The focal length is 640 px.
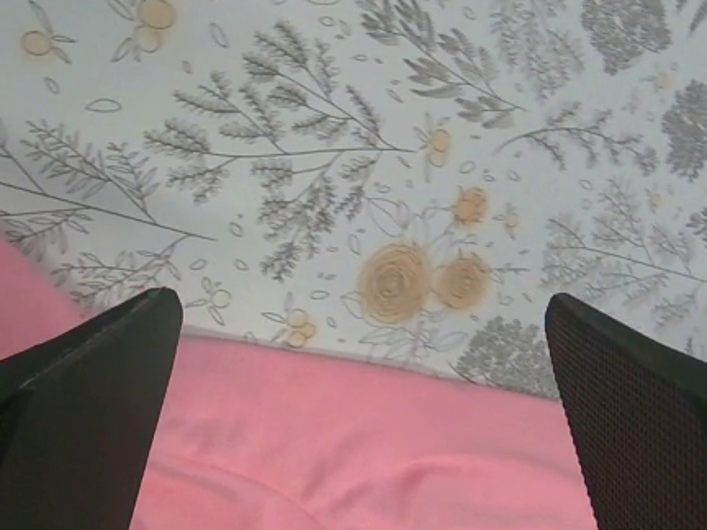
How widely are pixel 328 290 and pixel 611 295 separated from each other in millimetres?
194

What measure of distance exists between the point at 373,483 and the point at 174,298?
8.22 inches

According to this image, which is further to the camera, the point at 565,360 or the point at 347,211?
the point at 347,211

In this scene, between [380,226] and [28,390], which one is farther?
[380,226]

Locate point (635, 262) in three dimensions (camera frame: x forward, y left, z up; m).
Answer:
(0.392, -0.174, 0.002)

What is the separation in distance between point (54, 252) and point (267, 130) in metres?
0.09

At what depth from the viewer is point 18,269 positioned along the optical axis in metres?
0.21

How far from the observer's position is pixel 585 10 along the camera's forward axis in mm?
329

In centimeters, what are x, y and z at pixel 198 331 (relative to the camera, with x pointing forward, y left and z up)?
(26.5, 6.3, -2.7)

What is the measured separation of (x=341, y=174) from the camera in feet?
0.92

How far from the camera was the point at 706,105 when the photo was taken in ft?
1.29

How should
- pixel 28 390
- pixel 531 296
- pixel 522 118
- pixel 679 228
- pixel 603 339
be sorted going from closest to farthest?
1. pixel 28 390
2. pixel 603 339
3. pixel 522 118
4. pixel 531 296
5. pixel 679 228

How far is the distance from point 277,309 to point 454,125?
0.12 metres

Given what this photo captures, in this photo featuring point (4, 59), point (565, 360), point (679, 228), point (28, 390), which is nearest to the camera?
point (28, 390)

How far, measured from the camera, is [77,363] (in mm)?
101

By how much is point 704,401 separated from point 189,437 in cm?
20.9

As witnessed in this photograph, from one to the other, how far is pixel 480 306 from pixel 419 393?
55 millimetres

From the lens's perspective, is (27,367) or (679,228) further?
(679,228)

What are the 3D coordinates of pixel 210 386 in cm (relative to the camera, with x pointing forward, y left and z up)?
(26.3, 5.8, -4.9)

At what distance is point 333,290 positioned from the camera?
0.29 meters

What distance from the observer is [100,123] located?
230mm

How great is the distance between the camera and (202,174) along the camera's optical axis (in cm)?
25.2

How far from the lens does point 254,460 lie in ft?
0.91
